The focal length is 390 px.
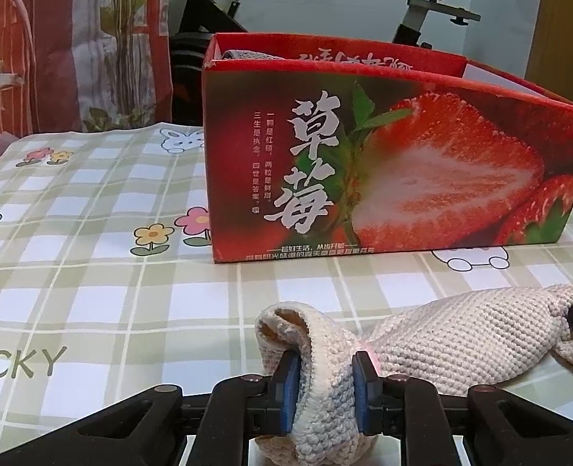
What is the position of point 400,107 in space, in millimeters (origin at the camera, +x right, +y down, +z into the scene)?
(65, -74, 214)

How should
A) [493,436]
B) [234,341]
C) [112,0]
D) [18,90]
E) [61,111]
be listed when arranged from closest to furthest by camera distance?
[493,436] < [234,341] < [18,90] < [61,111] < [112,0]

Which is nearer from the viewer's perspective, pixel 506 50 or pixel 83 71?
pixel 83 71

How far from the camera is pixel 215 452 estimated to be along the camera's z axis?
6.5cm

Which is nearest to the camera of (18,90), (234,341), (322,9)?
(234,341)

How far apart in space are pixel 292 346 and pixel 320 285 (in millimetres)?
111

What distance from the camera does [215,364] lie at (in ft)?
0.625

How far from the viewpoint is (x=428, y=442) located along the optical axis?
0.065 meters

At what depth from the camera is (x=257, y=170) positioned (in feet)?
0.736

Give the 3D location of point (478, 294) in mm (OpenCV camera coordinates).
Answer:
(103, 32, 191)

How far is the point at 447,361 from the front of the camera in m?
0.159

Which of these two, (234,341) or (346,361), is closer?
(346,361)

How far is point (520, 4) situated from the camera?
0.780 m

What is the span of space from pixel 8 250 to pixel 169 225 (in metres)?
0.142

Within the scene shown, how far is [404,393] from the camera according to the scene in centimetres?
9.1

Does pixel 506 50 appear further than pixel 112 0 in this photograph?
Yes

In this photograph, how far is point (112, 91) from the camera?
0.735 m

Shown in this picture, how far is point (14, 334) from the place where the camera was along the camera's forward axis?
19.3cm

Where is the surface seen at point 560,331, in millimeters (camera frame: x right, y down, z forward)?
(159, 54, 183)

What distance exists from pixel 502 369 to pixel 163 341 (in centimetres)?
17.9

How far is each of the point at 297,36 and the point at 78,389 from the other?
379 mm

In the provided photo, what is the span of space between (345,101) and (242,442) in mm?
185

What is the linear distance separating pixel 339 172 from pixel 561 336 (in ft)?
0.552
